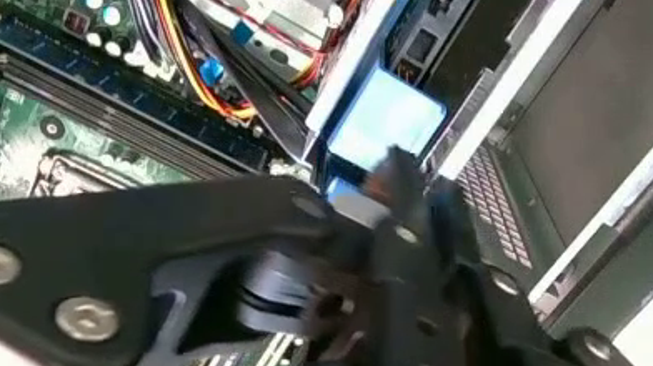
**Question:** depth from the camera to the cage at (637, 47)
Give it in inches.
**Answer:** It's roughly 9.7 in from the lens.

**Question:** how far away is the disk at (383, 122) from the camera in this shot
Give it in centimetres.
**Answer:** Estimated at 17.5 cm.

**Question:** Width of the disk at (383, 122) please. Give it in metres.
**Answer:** Close to 0.023 m.

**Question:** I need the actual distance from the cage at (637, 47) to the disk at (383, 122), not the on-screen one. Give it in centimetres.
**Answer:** About 12.6 cm, straight-line.

